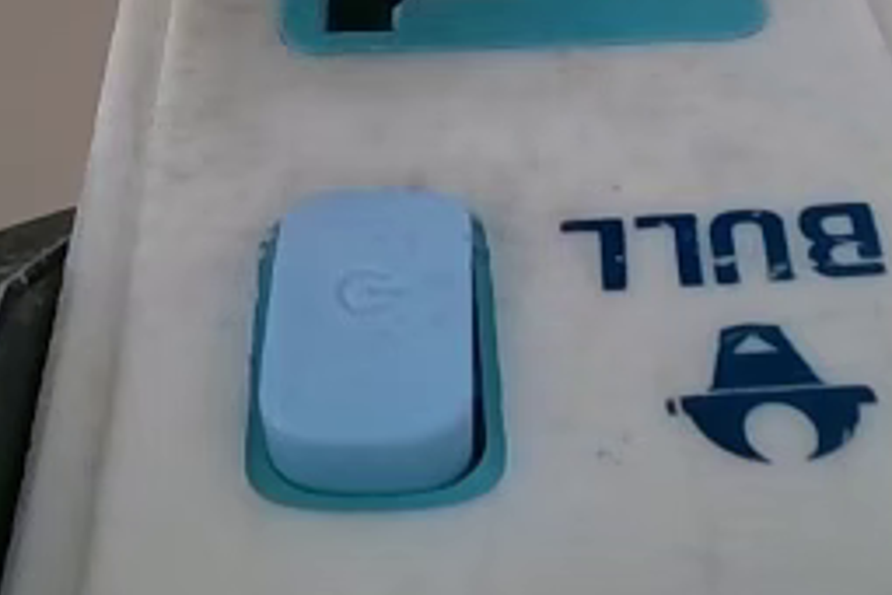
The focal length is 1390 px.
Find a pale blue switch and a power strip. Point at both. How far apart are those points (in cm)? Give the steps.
Pale blue switch: pixel (369, 295), depth ≈ 7.2 cm
Power strip: pixel (701, 593), depth ≈ 6.5 cm
Gap across the image ≈ 2.1 cm
Depth gap = 7.2 - 6.5 = 0.7 cm
Straight-line distance = sqrt(gap across the image^2 + depth gap^2) = sqrt(2.1^2 + 0.7^2) = 2.2 cm
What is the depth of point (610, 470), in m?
0.07
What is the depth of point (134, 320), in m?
0.07
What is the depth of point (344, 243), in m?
0.07
